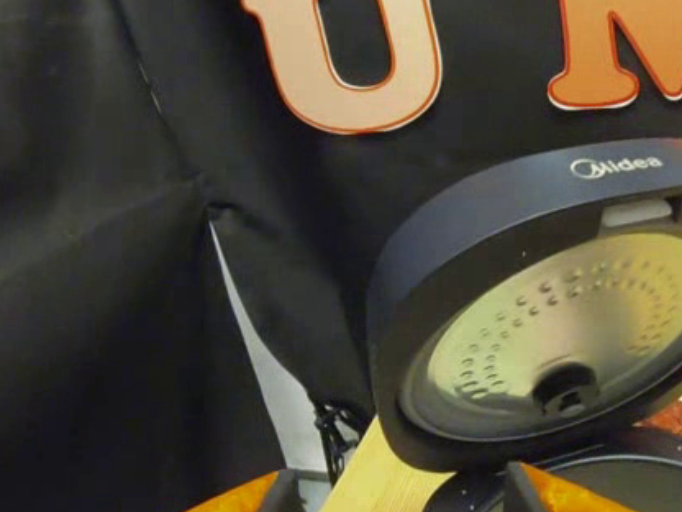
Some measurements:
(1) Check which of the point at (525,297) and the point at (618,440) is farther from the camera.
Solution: The point at (618,440)
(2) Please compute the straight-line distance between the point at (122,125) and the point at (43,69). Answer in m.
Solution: 0.204 metres
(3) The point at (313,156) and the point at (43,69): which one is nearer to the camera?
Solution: The point at (43,69)
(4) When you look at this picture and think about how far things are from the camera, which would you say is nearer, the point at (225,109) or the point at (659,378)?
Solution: The point at (659,378)
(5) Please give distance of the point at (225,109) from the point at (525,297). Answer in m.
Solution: 0.873 metres
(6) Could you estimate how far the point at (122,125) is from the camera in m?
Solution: 0.886 metres
